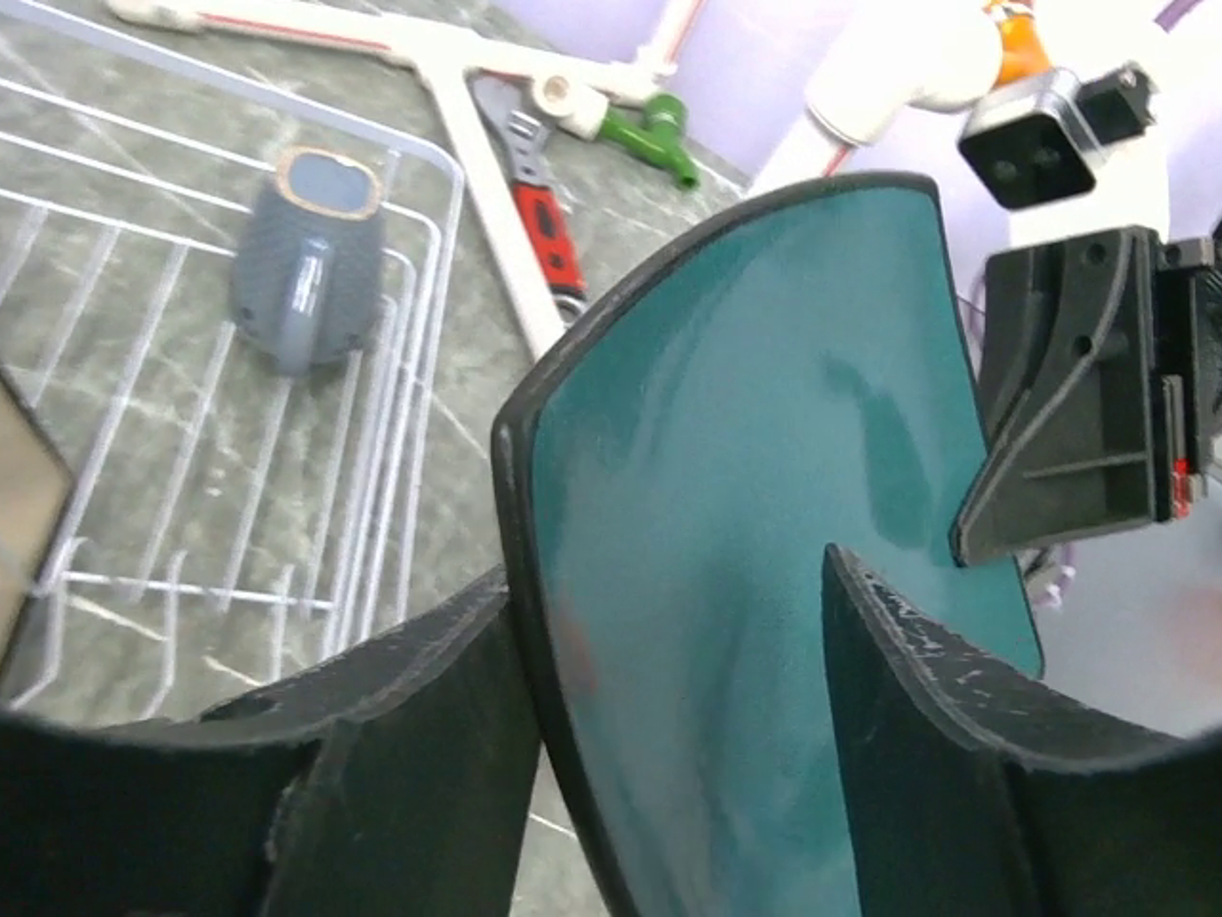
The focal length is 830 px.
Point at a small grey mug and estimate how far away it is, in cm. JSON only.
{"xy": [308, 262], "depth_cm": 36.4}
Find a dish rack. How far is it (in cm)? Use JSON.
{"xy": [230, 564], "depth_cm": 37.0}
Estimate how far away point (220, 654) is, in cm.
35.0
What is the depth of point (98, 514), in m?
0.354
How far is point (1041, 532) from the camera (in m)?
0.268
